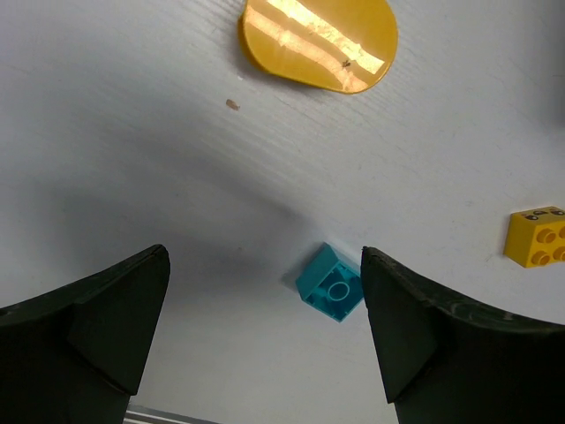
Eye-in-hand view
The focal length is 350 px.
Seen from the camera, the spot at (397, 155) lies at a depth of 19.4 centimeters.
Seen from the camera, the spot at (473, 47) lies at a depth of 17.7 centimeters.
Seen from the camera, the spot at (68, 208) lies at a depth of 17.5 centimeters.
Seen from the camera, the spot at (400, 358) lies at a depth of 10.1 centimeters.
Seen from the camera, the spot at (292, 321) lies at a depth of 22.9 centimeters.
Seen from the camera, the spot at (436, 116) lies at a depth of 18.9 centimeters.
